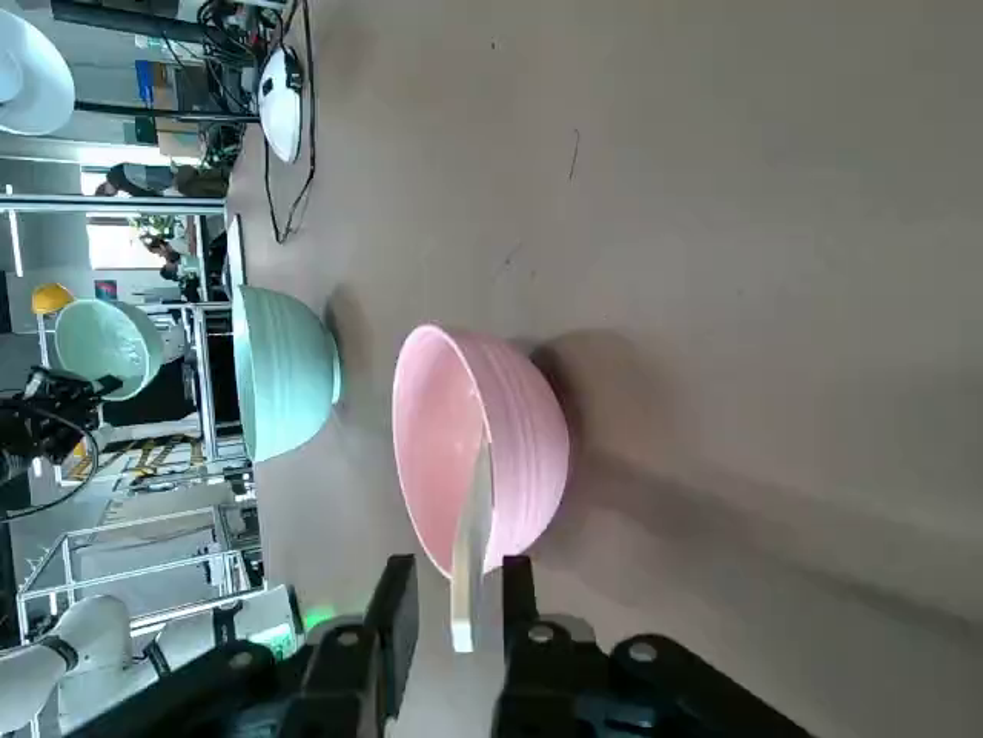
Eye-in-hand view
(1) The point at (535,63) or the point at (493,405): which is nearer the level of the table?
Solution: The point at (535,63)
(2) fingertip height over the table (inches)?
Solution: 4in
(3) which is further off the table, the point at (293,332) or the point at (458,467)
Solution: The point at (293,332)
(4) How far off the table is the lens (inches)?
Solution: 6in
